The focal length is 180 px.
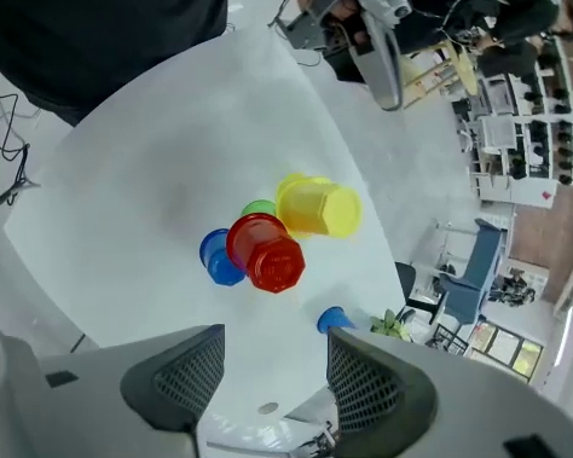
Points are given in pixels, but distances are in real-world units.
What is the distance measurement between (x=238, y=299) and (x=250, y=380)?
0.223 m

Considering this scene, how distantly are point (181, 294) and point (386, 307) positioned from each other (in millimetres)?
520

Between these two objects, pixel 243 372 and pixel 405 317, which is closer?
pixel 243 372

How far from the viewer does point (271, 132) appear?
282 mm

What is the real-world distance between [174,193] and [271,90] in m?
0.233

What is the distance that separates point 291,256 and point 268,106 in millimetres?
260

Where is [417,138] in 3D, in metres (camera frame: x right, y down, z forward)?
(1.391, -0.965, 1.628)

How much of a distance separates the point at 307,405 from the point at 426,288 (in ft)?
7.020

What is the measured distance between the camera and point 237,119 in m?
0.259

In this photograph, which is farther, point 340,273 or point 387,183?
point 387,183

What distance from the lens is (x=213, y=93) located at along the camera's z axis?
0.237 m

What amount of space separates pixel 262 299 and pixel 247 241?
19.9 centimetres

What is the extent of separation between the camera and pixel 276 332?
0.340 m

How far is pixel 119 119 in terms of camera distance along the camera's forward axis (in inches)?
7.40

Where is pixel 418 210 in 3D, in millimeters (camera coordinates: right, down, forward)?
(1428, -207, 1760)

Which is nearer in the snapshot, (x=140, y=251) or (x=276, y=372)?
(x=140, y=251)

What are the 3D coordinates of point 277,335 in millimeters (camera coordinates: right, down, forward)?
(-17, 219, 342)

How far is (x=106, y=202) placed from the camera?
200 millimetres

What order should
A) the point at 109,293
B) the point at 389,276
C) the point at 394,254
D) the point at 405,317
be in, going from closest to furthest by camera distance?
the point at 109,293 < the point at 389,276 < the point at 405,317 < the point at 394,254

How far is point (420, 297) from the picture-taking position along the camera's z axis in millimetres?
2033

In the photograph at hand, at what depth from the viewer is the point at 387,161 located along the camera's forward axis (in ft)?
4.823

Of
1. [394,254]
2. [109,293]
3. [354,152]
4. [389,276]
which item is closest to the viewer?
[109,293]

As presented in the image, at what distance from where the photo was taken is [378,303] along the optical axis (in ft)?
1.486
